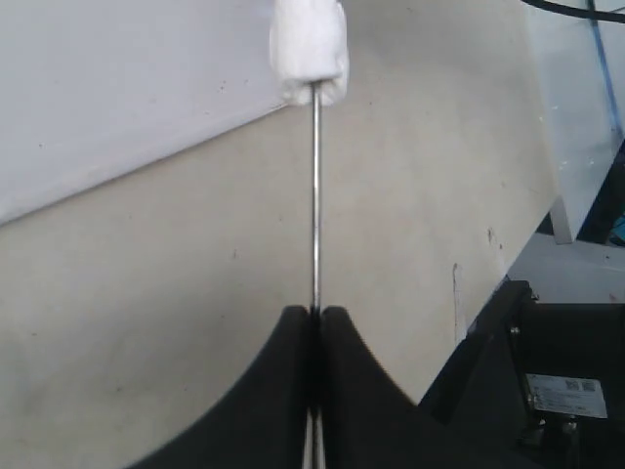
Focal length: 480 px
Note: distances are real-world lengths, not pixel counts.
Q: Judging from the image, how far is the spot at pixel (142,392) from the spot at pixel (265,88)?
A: 16.5 cm
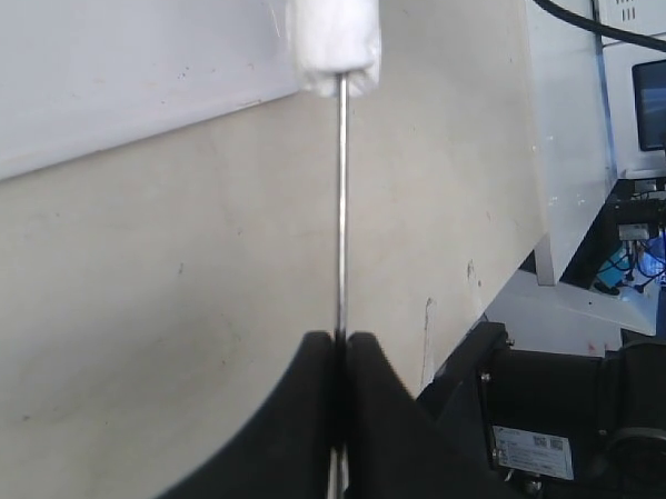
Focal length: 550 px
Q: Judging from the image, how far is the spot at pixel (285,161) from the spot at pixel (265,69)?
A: 4.9 cm
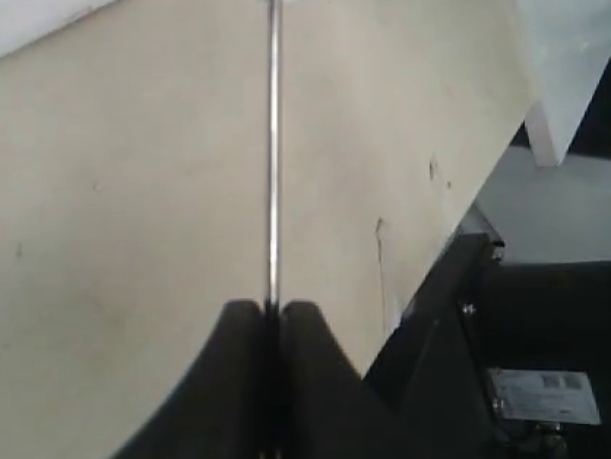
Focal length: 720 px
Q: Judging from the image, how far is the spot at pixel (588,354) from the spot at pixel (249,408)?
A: 40.2 cm
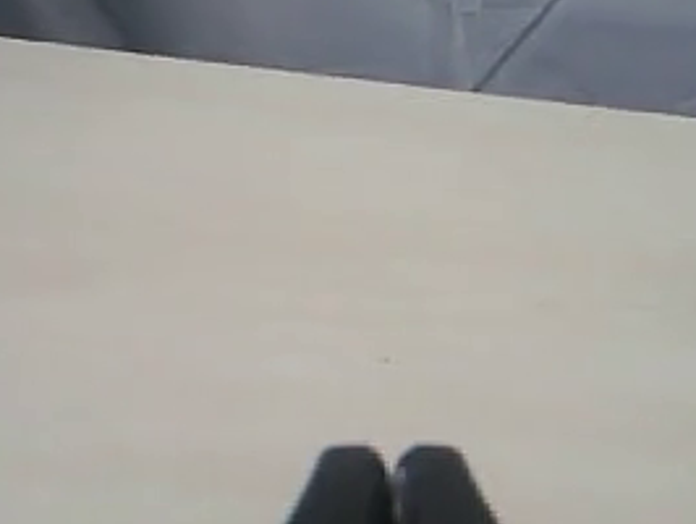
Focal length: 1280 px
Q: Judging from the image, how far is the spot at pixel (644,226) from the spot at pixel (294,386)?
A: 21.7 cm
